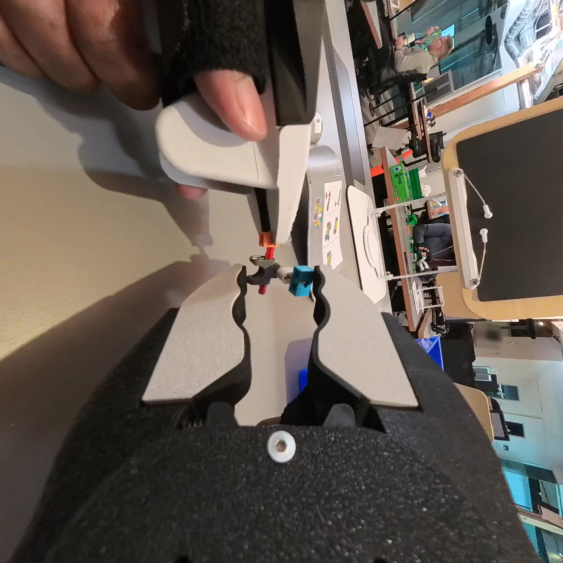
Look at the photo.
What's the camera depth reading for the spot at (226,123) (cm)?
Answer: 8.7 centimeters
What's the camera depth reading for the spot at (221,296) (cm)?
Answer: 9.9 centimeters
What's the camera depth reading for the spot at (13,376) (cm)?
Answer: 9.0 centimeters
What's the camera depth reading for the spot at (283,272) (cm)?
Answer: 13.7 centimeters
